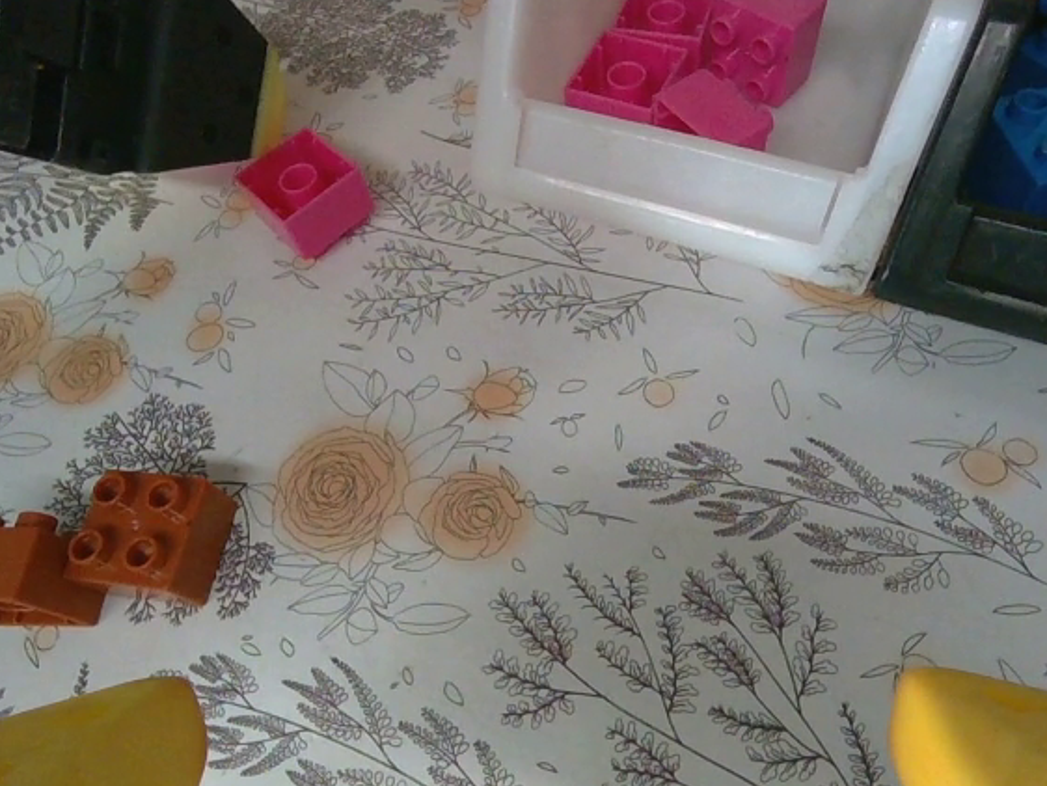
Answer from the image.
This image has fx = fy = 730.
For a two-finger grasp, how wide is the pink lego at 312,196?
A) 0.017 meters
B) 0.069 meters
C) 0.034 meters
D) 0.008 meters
C
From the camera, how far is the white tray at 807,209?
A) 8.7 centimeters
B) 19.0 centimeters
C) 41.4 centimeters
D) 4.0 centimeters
B
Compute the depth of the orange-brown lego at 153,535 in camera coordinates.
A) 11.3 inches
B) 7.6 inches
B
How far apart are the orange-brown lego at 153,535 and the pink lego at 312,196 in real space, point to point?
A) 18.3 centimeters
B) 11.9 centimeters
B
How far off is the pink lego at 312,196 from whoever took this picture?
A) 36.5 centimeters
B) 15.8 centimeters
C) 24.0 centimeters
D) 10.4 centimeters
C
